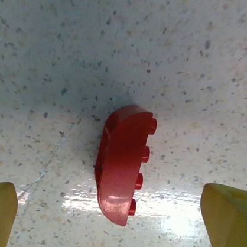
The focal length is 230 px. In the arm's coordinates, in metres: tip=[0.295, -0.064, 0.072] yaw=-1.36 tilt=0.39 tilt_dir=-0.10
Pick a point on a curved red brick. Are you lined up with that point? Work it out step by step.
Curved red brick: at (122, 161)
Spot straight below the gripper: (101, 172)
Error right in the picture ~ 0.011 m
Error up in the picture ~ 0.006 m
Picture right, in the arm's axes = (cos(yaw), sin(yaw)) = (cos(-1.36), sin(-1.36)) = (0.209, -0.978)
Picture up, in the arm's axes = (-sin(yaw), cos(yaw)) = (0.978, 0.209)
Move = error right * picture right + error up * picture up = 0.011 * (0.209, -0.978) + 0.006 * (0.978, 0.209) = (0.008, -0.010) m
Target = tip + move = (0.295, -0.064) + (0.008, -0.010) = (0.303, -0.074) m
Distance to move = sqrt(0.008**2 + (-0.010)**2) = 0.013 m
Lined up (within 0.02 m)? 0.013 < 0.02, so yes
